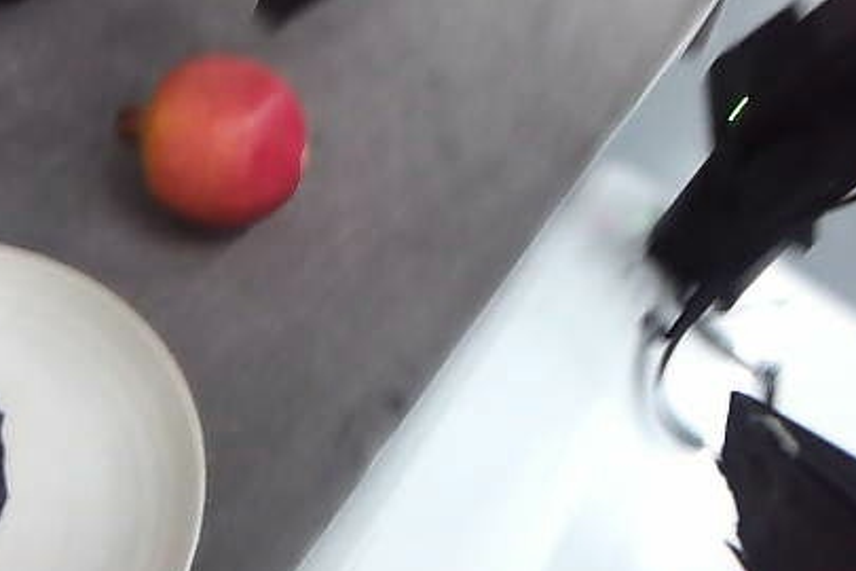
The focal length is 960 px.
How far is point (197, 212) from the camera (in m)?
0.442
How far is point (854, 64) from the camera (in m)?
0.412
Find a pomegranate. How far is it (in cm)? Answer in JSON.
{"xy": [218, 132], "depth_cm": 42.8}
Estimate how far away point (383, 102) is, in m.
0.575
